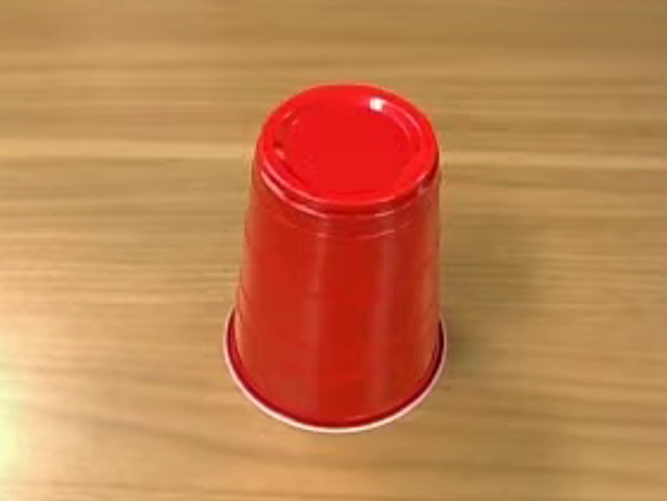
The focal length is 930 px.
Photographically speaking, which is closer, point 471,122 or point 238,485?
point 238,485

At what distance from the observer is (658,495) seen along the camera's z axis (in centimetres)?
36.1

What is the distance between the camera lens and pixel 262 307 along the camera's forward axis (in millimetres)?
347

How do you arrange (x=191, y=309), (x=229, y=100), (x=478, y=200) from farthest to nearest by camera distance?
(x=229, y=100), (x=478, y=200), (x=191, y=309)

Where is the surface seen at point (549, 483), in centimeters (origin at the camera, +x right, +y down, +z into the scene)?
(8.5, 9.2, 36.2)

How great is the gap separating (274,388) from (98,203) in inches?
5.85

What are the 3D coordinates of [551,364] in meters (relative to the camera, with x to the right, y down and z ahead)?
(0.093, 0.049, 0.401)

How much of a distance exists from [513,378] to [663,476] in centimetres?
7.0

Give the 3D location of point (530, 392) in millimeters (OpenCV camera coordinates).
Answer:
(82, 60, 391)

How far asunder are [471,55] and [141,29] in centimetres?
19.1

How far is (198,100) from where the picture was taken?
0.507 meters

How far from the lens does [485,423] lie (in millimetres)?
380

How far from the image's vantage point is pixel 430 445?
1.219 ft

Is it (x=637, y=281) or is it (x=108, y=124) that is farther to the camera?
(x=108, y=124)

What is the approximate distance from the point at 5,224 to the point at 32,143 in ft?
0.190

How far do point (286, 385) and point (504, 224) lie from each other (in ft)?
0.490

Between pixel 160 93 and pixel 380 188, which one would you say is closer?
pixel 380 188

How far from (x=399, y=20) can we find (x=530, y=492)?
30.6 centimetres

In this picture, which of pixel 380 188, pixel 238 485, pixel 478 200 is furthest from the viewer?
pixel 478 200

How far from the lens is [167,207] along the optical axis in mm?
454

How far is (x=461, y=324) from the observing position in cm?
41.3

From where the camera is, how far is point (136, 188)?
0.463 metres

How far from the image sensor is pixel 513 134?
497 mm
